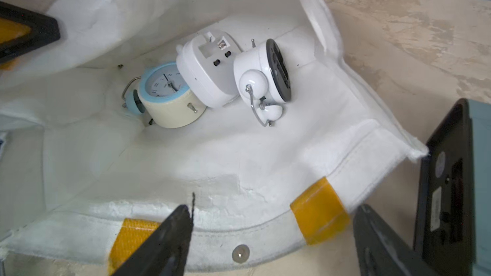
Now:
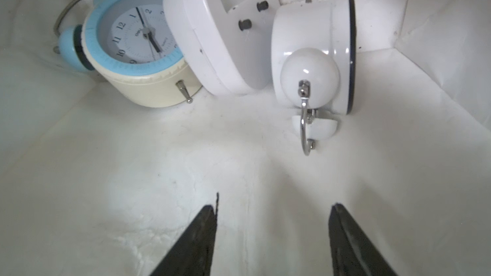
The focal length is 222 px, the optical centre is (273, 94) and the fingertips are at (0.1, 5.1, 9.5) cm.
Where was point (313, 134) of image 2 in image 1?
[268, 115]
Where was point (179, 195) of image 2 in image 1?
[200, 166]
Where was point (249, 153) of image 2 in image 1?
[236, 138]
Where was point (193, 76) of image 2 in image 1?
[196, 98]
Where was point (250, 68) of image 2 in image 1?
[225, 86]
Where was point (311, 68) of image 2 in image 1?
[252, 78]
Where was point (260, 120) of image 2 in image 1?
[240, 118]
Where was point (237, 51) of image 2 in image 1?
[215, 76]
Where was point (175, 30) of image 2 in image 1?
[183, 74]
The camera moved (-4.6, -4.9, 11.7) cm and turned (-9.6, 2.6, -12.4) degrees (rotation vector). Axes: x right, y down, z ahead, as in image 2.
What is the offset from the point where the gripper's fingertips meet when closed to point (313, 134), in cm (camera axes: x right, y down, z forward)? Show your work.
Match in image 1: (268, 115)
Lens distortion: small
With the camera's turn undone = (268, 115) rotated by (9.6, -2.6, 12.4) degrees = (258, 75)
Disparity in y = 75 - 134 = -59 px
Pixels from centre = 75 - 94 = -19 px
Depth = (focal length * move down - pixels from centre * move ahead) / disparity = (222 * (-4.9) - (-19) * 11.7) / (-59) = (-1087.8 - (-222.3)) / (-59) = -865.5 / (-59) = 14.7 cm
Right of the camera ~ 2.7 cm
Down from the camera ~ 2.5 cm
From the fingertips = (right, down, depth) - fingertips = (2.7, 2.5, 14.7) - (0.1, 5.1, 9.5) = (2.6, -2.6, 5.2) cm
Between the fingers? no
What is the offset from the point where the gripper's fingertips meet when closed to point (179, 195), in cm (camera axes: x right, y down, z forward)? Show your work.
Match in image 1: (200, 166)
Lens distortion: small
With the camera's turn undone = (200, 166) rotated by (9.6, -2.6, 12.4) degrees = (182, 110)
Disparity in y = 110 - 195 = -85 px
Pixels from centre = 110 - 94 = 16 px
Depth = (focal length * move down - pixels from centre * move ahead) / disparity = (222 * (-4.9) - 16 * 11.7) / (-85) = (-1087.8 - 187.2) / (-85) = -1275 / (-85) = 15.0 cm
Right of the camera ~ -6.3 cm
Down from the camera ~ 6.4 cm
From the fingertips = (right, down, depth) - fingertips = (-6.3, 6.4, 15.0) - (0.1, 5.1, 9.5) = (-6.4, 1.3, 5.5) cm
Between the fingers? no
